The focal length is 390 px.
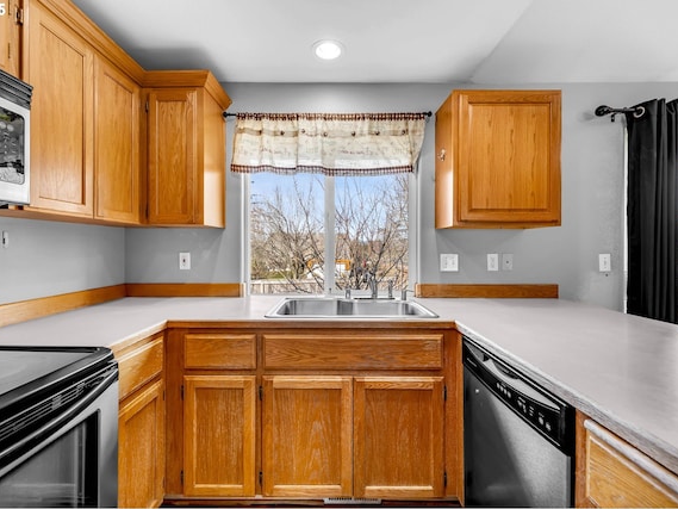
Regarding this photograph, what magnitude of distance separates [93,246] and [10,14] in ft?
3.87

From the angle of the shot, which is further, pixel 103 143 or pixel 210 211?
pixel 210 211

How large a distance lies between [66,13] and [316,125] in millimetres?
1319

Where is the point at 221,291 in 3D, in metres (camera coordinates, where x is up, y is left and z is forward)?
(-0.23, 0.74, 2.46)

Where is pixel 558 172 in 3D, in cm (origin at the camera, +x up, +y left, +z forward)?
(43, -115, 210)

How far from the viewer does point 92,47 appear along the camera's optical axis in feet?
5.47

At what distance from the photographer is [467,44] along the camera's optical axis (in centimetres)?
206

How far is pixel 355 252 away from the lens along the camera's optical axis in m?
2.57

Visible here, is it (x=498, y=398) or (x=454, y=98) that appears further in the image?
(x=454, y=98)

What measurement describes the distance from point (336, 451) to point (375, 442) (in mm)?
178

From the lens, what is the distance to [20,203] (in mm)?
1198

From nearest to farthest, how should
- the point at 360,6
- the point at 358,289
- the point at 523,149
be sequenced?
the point at 360,6 → the point at 523,149 → the point at 358,289

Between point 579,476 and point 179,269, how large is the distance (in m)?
2.24

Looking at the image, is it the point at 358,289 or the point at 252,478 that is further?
the point at 358,289

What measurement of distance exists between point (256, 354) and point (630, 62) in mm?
2652

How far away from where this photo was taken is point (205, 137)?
7.05ft

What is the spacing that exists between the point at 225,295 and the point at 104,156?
41.1 inches

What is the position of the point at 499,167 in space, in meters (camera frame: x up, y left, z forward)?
(0.46, -0.85, 2.11)

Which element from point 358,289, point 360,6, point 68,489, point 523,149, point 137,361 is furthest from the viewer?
point 358,289

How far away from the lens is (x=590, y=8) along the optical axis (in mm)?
1966

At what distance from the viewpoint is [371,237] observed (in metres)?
2.57

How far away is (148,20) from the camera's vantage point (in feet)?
6.02

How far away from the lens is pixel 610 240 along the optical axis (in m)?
2.49
